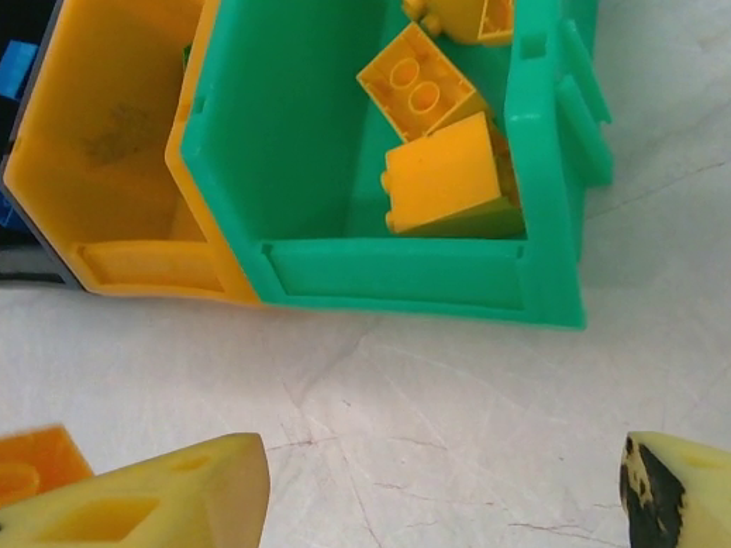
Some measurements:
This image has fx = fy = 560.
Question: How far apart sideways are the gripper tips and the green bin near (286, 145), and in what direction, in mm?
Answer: Maybe 56 millimeters left.

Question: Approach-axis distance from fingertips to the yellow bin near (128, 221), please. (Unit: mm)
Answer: Looks like 186 millimeters.

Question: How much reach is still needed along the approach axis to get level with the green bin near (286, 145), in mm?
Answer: 132 millimeters ahead.

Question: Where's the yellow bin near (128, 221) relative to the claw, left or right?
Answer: The answer is left.

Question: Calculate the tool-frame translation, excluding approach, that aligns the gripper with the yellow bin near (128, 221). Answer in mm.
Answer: It's 156 millimeters left and 36 millimeters down in the gripper's frame.

